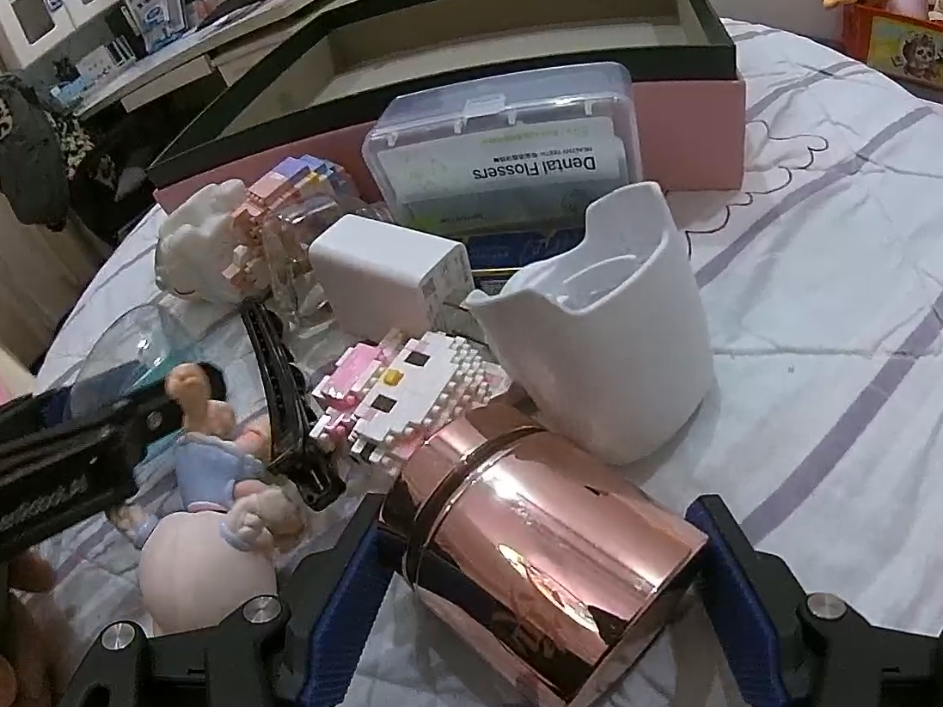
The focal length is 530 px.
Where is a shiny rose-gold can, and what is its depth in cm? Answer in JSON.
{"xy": [551, 545], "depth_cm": 8.7}
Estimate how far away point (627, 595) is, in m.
0.08
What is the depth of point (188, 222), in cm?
17.5
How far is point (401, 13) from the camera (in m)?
0.33
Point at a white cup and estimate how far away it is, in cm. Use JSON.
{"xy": [609, 350], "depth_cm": 10.9}
